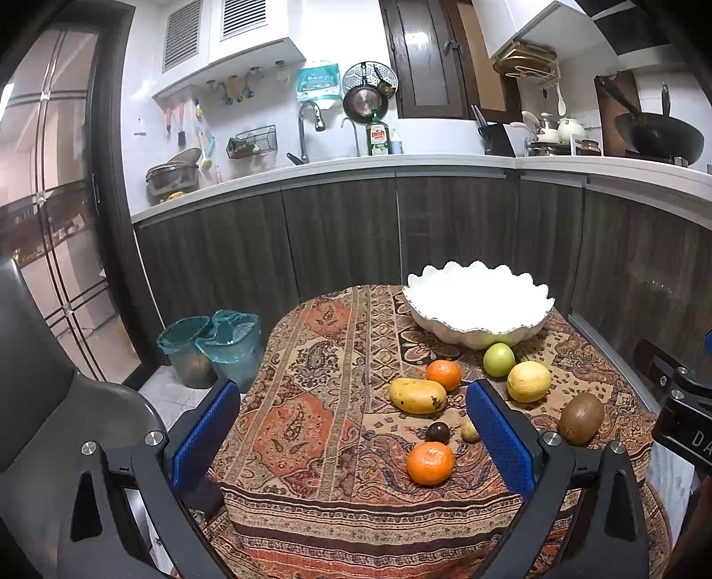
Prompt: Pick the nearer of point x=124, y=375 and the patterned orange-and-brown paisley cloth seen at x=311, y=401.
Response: the patterned orange-and-brown paisley cloth seen at x=311, y=401

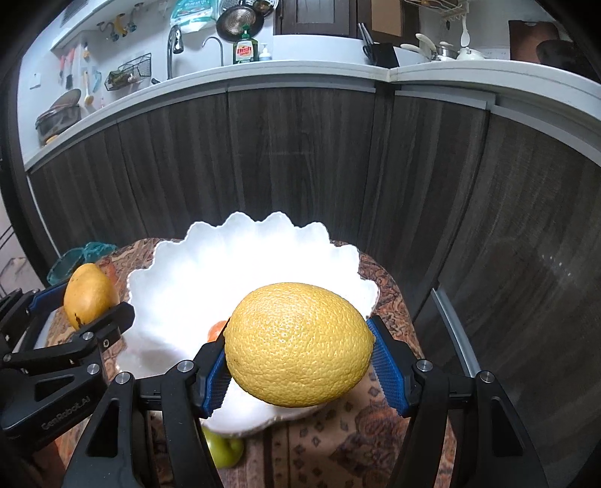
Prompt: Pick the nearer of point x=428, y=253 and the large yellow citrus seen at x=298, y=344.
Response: the large yellow citrus seen at x=298, y=344

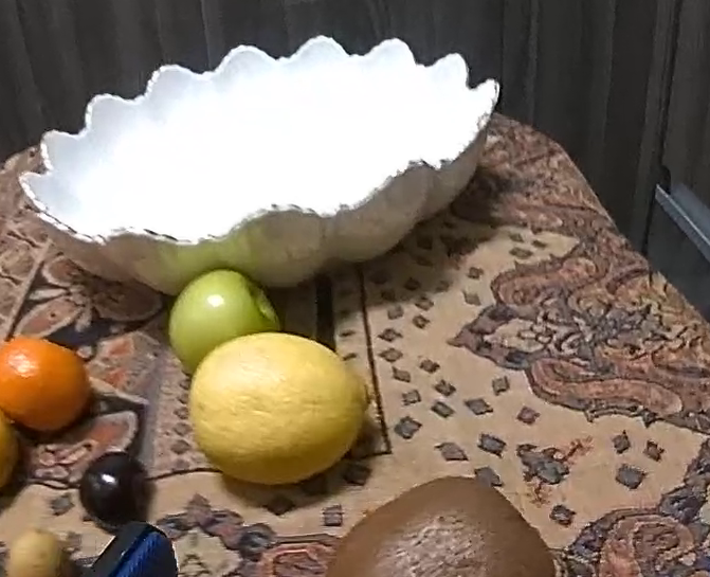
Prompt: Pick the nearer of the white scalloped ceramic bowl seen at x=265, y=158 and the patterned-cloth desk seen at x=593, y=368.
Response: the patterned-cloth desk

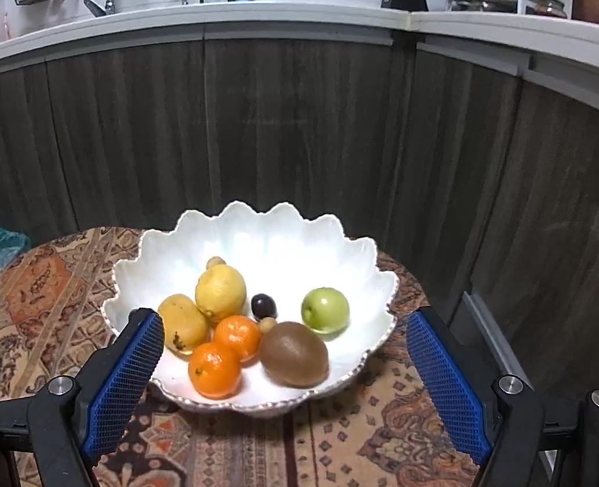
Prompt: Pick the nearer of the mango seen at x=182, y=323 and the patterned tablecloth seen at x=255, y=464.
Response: the patterned tablecloth

